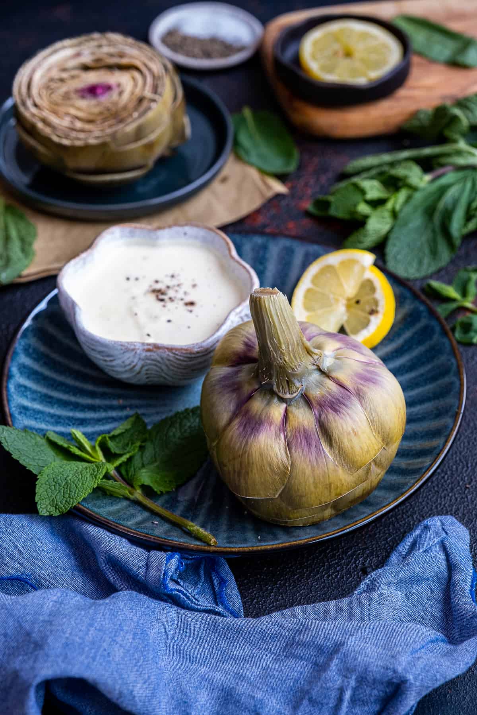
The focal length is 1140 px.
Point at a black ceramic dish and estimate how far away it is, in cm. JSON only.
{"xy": [334, 89], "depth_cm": 73.3}
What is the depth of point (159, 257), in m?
0.622
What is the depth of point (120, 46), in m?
0.725
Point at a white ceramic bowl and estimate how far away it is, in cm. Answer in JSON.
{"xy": [153, 353], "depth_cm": 57.2}
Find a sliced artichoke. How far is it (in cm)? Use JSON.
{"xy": [100, 107], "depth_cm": 69.9}
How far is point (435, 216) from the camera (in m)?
0.683
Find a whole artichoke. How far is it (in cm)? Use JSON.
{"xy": [297, 414], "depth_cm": 52.2}
